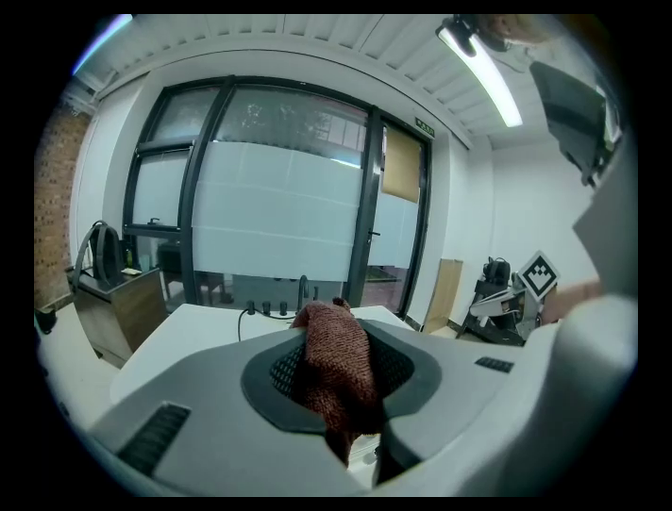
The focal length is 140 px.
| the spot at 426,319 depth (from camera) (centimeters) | 153.8 |
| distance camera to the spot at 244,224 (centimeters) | 106.8 |
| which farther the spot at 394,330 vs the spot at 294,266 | spot at 294,266 |
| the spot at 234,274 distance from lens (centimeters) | 111.5 |
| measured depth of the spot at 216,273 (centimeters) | 105.5 |
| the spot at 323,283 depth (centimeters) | 141.4 |
